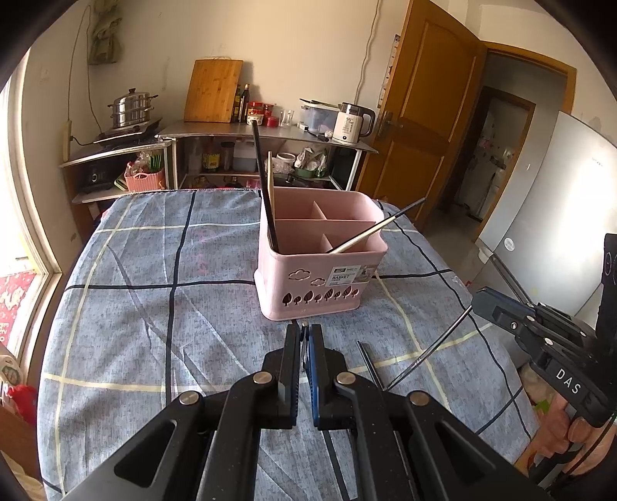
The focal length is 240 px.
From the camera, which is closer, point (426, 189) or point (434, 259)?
point (434, 259)

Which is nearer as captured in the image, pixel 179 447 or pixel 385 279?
pixel 179 447

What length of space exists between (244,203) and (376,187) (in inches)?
50.05

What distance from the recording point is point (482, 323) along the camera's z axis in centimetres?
36.0

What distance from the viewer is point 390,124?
1193mm

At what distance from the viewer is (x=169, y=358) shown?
227 millimetres

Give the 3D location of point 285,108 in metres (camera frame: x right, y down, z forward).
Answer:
(-0.131, -1.070, 1.300)

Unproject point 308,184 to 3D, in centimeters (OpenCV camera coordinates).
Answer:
(1.8, -53.0, 139.7)

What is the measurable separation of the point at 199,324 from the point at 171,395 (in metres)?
0.097

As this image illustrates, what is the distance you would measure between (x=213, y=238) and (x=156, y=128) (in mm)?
1235

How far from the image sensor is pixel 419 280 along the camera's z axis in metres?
0.422

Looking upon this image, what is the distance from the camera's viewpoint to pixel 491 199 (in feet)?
9.406

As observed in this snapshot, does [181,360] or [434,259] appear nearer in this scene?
[181,360]

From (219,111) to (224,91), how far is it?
0.142m

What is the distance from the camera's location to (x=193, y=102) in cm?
106.2

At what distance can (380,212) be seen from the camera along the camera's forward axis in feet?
0.959

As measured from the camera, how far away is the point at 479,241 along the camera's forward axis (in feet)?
7.657

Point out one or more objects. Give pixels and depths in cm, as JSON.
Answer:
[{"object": "counter", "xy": [218, 130], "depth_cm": 101.3}, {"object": "basket", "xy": [316, 269], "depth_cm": 26.3}]
